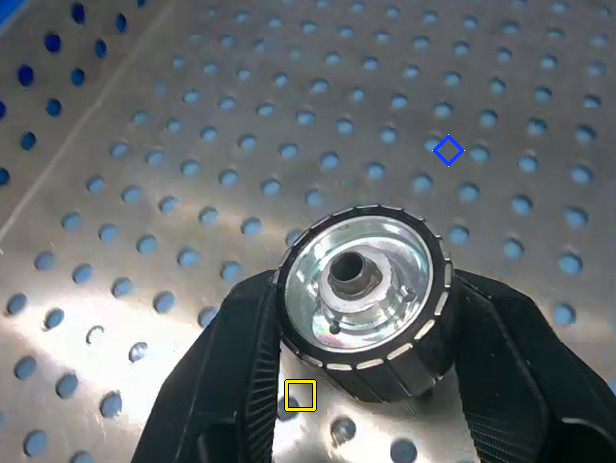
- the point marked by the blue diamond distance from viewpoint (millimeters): 154
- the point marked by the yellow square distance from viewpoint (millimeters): 121
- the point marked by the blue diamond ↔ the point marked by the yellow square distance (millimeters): 94
